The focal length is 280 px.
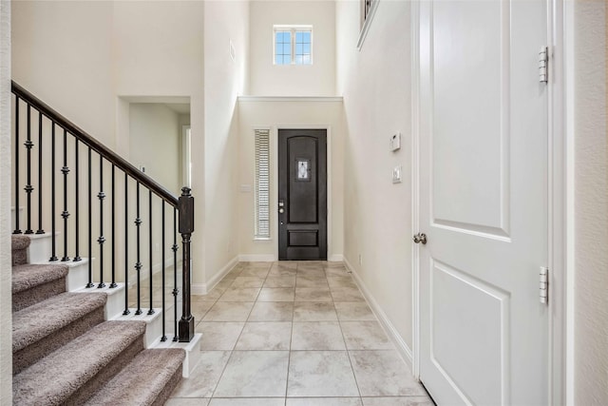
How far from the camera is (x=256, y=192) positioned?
4863 mm

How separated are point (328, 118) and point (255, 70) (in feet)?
7.60

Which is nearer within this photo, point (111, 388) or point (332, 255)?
point (111, 388)

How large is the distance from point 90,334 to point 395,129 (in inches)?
89.3

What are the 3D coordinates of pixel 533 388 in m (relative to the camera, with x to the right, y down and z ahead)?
(0.72, 0.58, 0.89)

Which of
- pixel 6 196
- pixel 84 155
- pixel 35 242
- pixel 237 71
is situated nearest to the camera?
pixel 6 196

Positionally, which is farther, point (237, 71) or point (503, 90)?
point (237, 71)

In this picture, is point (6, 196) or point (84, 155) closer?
point (6, 196)

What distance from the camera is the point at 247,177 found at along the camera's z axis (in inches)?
190

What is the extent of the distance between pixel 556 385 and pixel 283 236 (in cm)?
424

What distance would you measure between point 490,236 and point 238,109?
4.47m

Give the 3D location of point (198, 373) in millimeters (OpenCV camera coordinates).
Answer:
(-665, 1067, 1781)

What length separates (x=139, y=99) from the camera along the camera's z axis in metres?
3.24

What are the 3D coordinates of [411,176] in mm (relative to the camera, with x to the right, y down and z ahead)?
(654, -161, 1722)

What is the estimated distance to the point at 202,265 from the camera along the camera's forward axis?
323 centimetres

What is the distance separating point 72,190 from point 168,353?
2.40 m

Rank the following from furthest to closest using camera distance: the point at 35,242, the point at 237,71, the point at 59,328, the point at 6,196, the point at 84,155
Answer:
the point at 237,71 → the point at 84,155 → the point at 35,242 → the point at 59,328 → the point at 6,196

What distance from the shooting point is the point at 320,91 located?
6098 millimetres

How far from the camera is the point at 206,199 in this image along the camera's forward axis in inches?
130

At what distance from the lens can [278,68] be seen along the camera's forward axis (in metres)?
6.09

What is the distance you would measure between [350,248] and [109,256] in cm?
302

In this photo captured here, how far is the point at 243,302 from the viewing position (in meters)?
2.97

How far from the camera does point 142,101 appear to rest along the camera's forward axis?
3297mm
